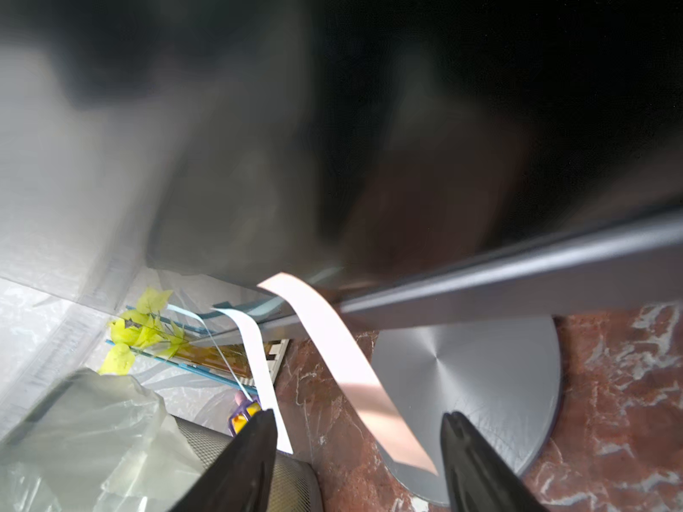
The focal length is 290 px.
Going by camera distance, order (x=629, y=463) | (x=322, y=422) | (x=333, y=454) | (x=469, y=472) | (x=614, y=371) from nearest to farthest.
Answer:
(x=469, y=472) < (x=629, y=463) < (x=614, y=371) < (x=333, y=454) < (x=322, y=422)

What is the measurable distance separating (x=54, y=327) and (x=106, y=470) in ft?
1.889

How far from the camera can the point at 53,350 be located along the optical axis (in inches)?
23.09

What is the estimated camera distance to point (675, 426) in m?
0.134

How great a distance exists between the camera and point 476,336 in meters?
0.234

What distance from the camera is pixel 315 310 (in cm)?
8.2

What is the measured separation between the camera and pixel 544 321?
7.68 inches

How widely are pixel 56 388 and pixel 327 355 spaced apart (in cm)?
27.5

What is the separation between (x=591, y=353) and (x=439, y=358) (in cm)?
11.2

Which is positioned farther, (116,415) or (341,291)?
(116,415)

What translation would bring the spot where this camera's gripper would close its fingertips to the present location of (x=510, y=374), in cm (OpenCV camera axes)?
(11.6, 2.8, 10.4)

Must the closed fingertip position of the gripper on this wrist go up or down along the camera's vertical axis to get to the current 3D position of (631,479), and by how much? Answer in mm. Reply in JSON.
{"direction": "down", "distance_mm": 55}

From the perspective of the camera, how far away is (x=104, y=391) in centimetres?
23.9

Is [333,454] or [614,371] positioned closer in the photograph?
[614,371]

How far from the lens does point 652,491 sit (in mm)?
131

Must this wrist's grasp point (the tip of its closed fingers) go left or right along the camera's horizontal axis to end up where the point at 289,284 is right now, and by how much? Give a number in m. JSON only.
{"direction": "left", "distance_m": 0.020}

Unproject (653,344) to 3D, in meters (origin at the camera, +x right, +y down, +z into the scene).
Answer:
(0.177, 0.047, 0.153)

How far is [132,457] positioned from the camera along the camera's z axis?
7.45 inches

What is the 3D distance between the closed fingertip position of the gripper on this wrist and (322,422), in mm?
336

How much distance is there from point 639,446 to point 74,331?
2.741ft

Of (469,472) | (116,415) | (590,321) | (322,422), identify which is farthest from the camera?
(322,422)

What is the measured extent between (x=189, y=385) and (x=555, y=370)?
28.89 inches

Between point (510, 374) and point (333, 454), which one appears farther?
point (333, 454)

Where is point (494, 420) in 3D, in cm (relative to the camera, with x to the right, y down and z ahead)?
(10.7, 10.7, 19.5)

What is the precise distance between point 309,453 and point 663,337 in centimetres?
37.6

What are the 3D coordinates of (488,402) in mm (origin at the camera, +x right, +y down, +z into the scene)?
(108, 99, 203)

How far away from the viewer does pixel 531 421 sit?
176 millimetres
